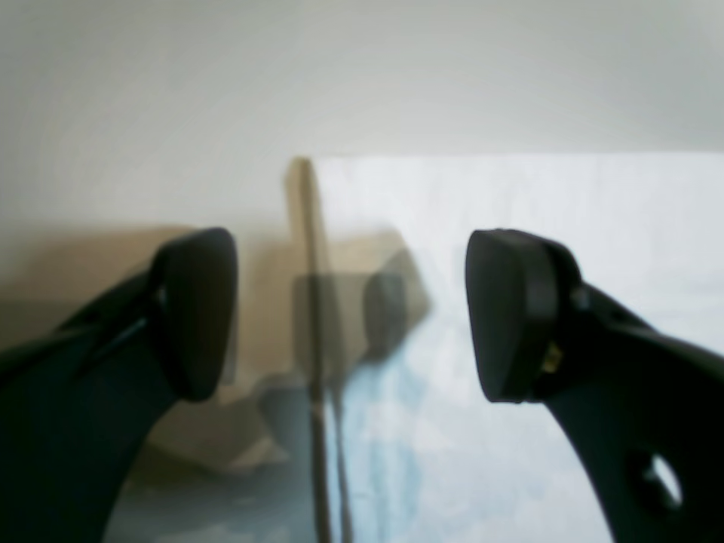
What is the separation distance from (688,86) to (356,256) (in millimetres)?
160

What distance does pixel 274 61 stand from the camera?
0.133 meters

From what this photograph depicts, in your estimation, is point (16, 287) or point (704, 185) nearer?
point (16, 287)

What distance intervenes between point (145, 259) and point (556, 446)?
0.170m

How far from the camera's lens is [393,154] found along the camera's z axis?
0.471 ft

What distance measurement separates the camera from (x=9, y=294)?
119 millimetres

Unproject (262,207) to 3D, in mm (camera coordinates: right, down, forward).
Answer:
(-33, -21, 135)

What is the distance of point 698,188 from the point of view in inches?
6.89

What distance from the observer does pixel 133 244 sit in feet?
0.414

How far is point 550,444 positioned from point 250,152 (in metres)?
0.160

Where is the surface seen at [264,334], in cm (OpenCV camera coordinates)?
(-3.3, 2.1, 13.7)

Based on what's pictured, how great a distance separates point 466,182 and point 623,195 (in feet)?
0.231

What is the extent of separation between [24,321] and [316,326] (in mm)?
87

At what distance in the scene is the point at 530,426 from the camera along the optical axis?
163 mm

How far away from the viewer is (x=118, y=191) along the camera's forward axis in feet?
0.409

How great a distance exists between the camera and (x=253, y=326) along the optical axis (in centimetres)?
13.6

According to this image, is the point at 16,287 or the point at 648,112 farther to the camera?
the point at 648,112

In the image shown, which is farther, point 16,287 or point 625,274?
point 625,274

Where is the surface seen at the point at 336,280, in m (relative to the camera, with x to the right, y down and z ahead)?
(-0.009, 0.003, 0.141)

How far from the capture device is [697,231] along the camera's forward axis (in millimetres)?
176

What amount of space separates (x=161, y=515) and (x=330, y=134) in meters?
0.139
